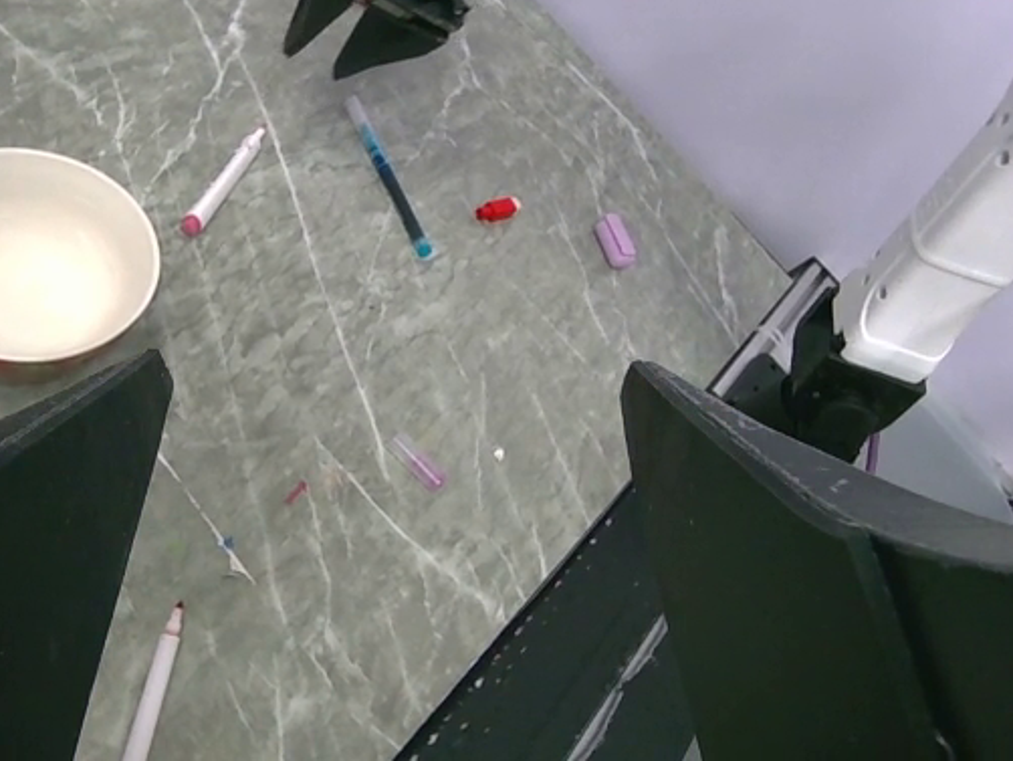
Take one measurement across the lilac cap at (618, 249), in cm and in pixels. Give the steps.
True size ≈ 4.6 cm
Edges: (603, 218), (628, 267)
Size in the image = sqrt((628 - 603)^2 + (267 - 218)^2) = 55 px
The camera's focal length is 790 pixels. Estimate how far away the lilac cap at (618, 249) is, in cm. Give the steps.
Depth = focal length * true size / size in the image = 790 * 4.6 / 55 = 66.1 cm
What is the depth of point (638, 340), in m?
0.617
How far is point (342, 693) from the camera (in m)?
0.380
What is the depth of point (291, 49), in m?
0.471
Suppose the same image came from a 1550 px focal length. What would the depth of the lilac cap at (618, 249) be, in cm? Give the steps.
Depth = focal length * true size / size in the image = 1550 * 4.6 / 55 = 129.6 cm
